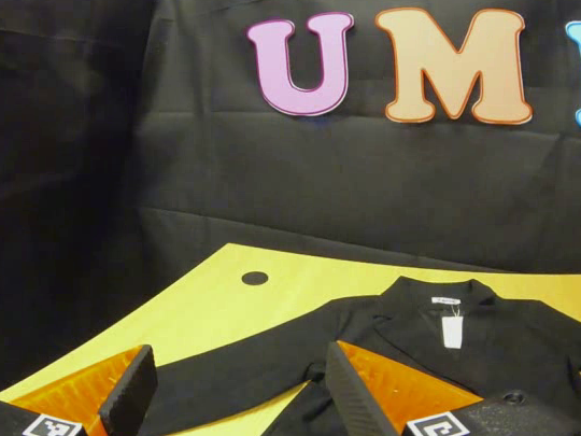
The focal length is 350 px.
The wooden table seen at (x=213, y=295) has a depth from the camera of 570 millimeters.
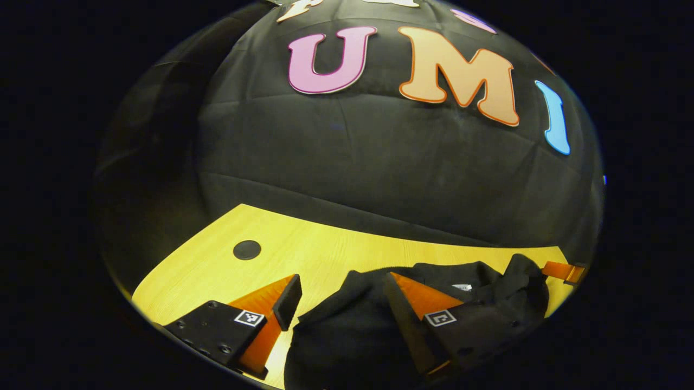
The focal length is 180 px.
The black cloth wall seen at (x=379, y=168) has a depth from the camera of 403 millimeters.
